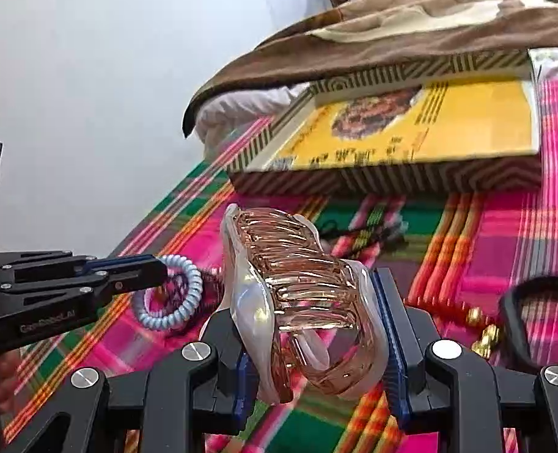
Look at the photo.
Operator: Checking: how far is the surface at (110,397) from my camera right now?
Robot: 7.0cm
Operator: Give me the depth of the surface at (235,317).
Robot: 9.2cm
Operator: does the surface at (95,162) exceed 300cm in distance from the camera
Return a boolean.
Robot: False
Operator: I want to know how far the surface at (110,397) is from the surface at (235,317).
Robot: 3.7cm
